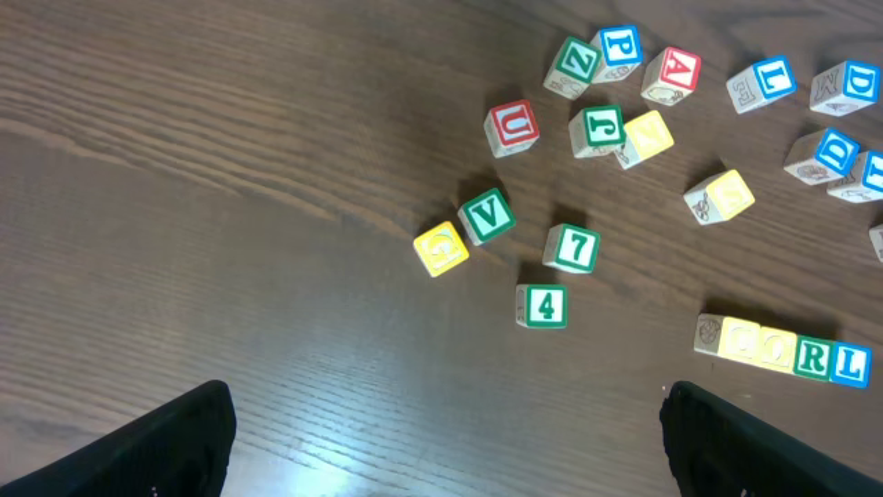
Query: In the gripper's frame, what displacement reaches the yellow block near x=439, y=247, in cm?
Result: left 0.4 cm, then down 6.6 cm, then forward 21.3 cm
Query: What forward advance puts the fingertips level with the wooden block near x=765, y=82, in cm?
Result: 29.8 cm
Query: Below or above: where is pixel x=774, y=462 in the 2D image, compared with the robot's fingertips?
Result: below
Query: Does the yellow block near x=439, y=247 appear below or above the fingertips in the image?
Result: above
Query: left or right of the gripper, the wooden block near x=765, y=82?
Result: right
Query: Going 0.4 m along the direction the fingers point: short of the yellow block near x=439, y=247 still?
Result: no
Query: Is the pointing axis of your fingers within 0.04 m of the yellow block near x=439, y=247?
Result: no
